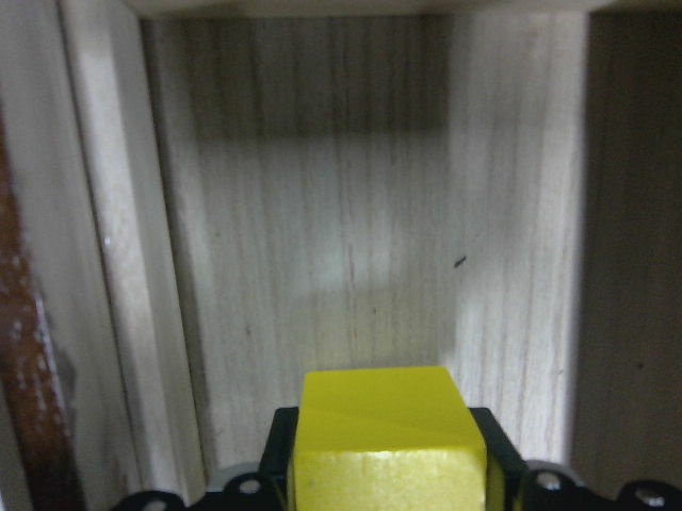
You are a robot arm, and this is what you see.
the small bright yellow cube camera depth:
12.6 cm
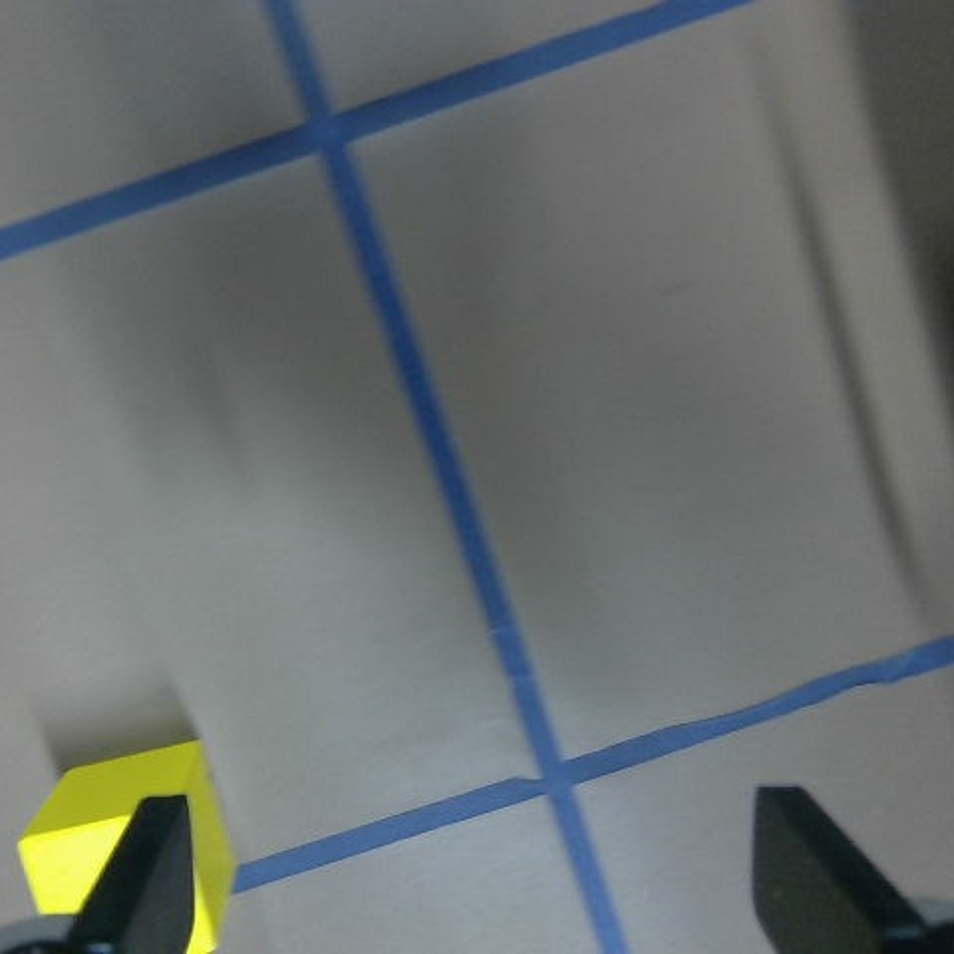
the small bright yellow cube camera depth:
28.4 cm
